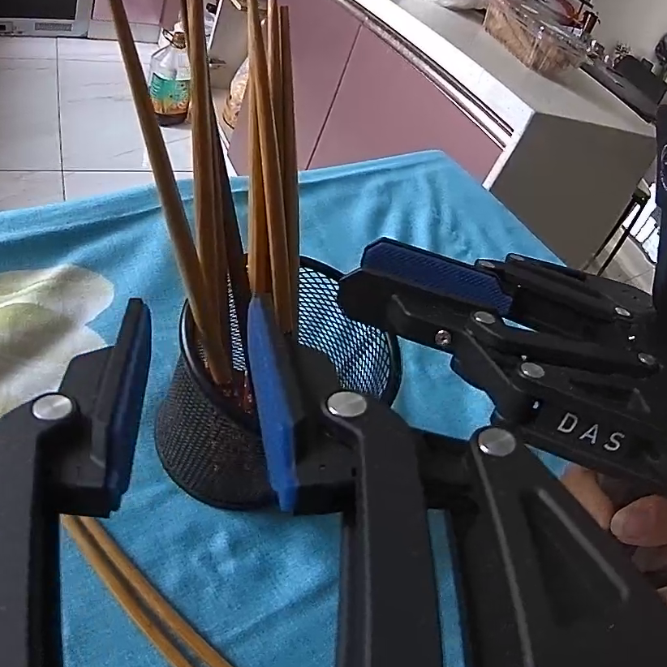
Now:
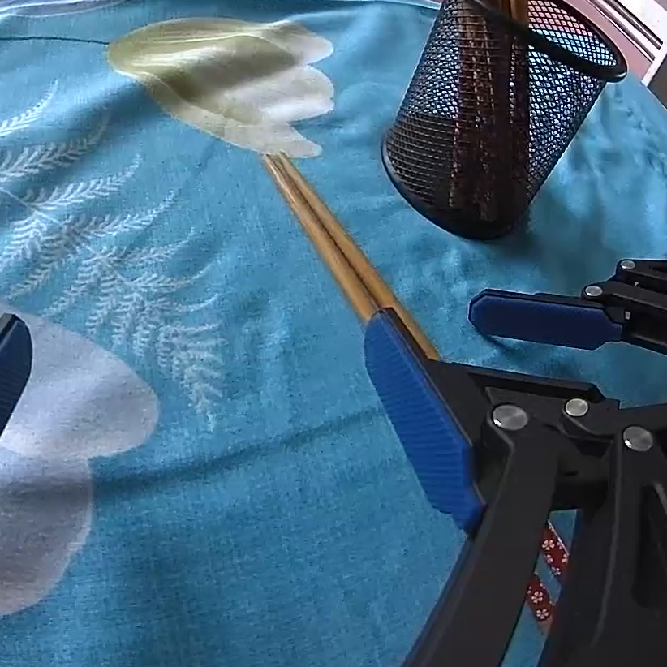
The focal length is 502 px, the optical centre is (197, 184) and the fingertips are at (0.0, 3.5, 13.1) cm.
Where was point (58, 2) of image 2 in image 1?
out of view
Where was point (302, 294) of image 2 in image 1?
[78, 599]
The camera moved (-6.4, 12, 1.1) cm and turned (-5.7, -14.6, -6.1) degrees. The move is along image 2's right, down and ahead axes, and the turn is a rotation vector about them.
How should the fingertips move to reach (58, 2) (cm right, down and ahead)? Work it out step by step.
Match in image 1: out of view, so can't triangulate
Depth ≈ 28.3 cm
Right of the camera ≈ -8.5 cm
Down from the camera ≈ -11.1 cm
Offset = (right, down, depth) − fingertips = (-8.5, -11.1, 28.3) − (0.0, 3.5, 13.1) = (-8.5, -14.6, 15.2) cm
Between the fingers? no
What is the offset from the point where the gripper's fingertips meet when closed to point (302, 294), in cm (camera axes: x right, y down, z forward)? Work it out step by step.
Match in image 1: (78, 599)
Lens distortion: too large to triangulate
Depth ≈ 17.2 cm
Right of the camera ≈ 3.7 cm
Down from the camera ≈ 3.9 cm
Offset = (right, down, depth) − fingertips = (3.7, 3.9, 17.2) − (0.0, 3.5, 13.1) = (3.7, 0.4, 4.1) cm
Between the fingers? no
